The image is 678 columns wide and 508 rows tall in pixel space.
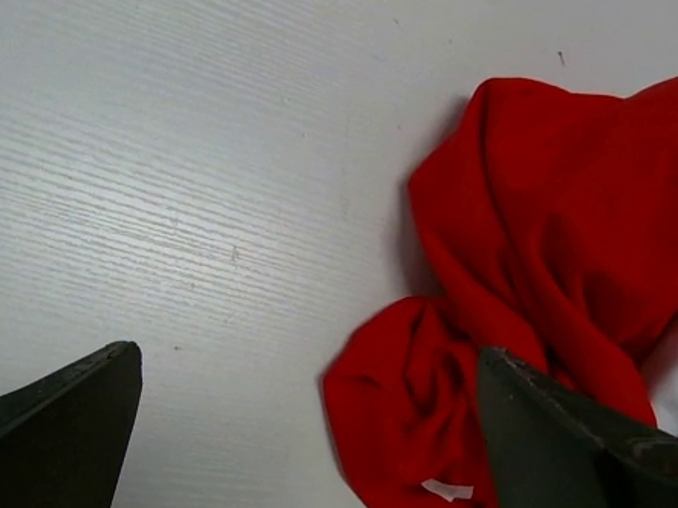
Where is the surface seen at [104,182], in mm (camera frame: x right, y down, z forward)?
(-103, -31, 265)

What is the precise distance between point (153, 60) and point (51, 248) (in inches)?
3.89

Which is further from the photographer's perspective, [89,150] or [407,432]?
[407,432]

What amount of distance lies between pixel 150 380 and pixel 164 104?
127 millimetres

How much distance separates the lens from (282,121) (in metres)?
0.31

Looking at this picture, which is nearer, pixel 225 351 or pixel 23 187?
pixel 23 187

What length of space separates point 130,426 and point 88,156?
0.523ft

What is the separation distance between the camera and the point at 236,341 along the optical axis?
283 millimetres

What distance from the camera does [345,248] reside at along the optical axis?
31.5cm

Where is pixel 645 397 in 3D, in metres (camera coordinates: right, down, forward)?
(0.159, 0.074, 0.309)

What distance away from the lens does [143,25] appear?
281 millimetres

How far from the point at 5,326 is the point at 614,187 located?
0.925 ft

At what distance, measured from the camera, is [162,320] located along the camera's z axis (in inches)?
10.60

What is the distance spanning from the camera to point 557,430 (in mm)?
94

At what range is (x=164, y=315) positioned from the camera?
270 millimetres

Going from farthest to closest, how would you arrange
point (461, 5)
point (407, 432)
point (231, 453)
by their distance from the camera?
point (461, 5), point (407, 432), point (231, 453)

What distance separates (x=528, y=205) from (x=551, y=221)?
13 millimetres

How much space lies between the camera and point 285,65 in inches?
12.26

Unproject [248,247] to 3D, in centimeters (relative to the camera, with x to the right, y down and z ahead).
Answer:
(-4.4, -0.3, 29.1)

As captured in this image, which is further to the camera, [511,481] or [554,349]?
[554,349]

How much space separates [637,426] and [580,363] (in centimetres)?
22.1

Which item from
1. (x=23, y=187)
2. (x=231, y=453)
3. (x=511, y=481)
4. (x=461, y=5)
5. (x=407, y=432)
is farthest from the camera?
(x=461, y=5)

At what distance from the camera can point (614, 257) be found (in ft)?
0.94
